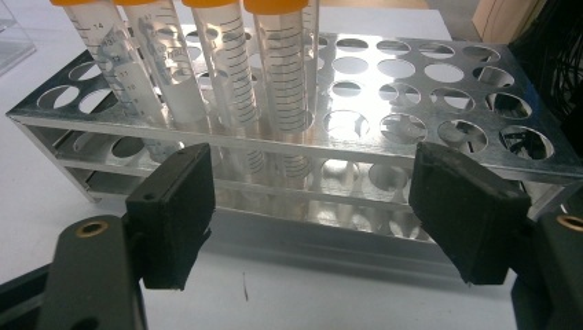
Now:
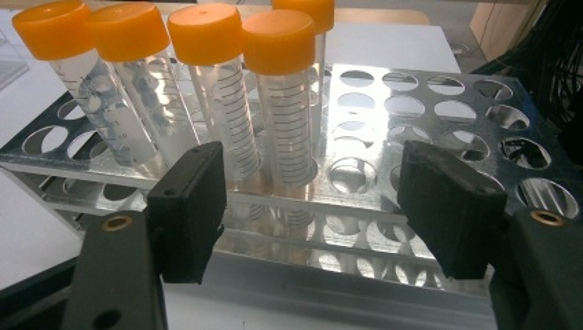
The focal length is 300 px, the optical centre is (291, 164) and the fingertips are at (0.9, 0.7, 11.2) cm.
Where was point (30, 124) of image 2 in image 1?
[44, 84]
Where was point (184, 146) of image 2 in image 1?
[188, 94]
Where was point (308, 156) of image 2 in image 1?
[304, 104]
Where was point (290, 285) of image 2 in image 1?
[288, 241]
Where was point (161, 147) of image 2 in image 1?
[166, 96]
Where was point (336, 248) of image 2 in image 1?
[332, 197]
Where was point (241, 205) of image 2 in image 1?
[241, 153]
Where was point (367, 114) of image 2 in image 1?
[361, 74]
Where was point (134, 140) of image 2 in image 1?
[141, 93]
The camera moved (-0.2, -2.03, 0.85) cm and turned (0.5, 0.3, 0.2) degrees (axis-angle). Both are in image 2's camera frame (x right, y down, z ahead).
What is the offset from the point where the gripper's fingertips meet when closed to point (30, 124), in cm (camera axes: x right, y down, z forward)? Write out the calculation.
Match in image 1: (44, 84)
Lens distortion: small
With the camera's turn undone = (44, 84) rotated by (-0.5, -0.3, -0.2) degrees = (42, 87)
Shift in y = 87 − 124 = -37 px
Pixels from centre = 87 − 164 = -77 px
Depth = (focal length × move down − pixels from centre × move ahead) ÷ shift = (300 × (-2.03) − (-77) × 0.85) ÷ (-37) = (-609 − (-65.45)) ÷ (-37) = -543.55 ÷ (-37) = 14.7 cm
Right of the camera = (x − centre x) × depth ÷ focal length = (30 − 291) × 14.7 ÷ 300 = -12.8 cm
Down from the camera = (y − centre y) × depth ÷ focal length = (124 − 164) × 14.7 ÷ 300 = -2.0 cm
Offset = (right, down, depth) − fingertips = (-12.8, -2.0, 14.7) − (0.9, 0.7, 11.2) = (-13.7, -2.7, 3.5) cm
If I closed now, would that point be between the fingertips? no
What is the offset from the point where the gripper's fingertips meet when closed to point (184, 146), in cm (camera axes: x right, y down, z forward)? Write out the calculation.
Match in image 1: (188, 94)
Lens distortion: small
With the camera's turn undone = (188, 94) rotated by (-0.5, -0.3, -0.2) degrees = (186, 97)
Shift in y = 97 − 146 = -49 px
Pixels from centre = 97 − 164 = -67 px
Depth = (focal length × move down − pixels from centre × move ahead) ÷ shift = (300 × (-2.03) − (-67) × 0.85) ÷ (-49) = (-609 − (-56.95)) ÷ (-49) = -552.05 ÷ (-49) = 11.3 cm
Right of the camera = (x − centre x) × depth ÷ focal length = (184 − 291) × 11.3 ÷ 300 = -4.0 cm
Down from the camera = (y − centre y) × depth ÷ focal length = (146 − 164) × 11.3 ÷ 300 = -0.7 cm
Offset = (right, down, depth) − fingertips = (-4.0, -0.7, 11.3) − (0.9, 0.7, 11.2) = (-4.9, -1.4, 0.1) cm
If I closed now, would that point be between the fingertips? maybe
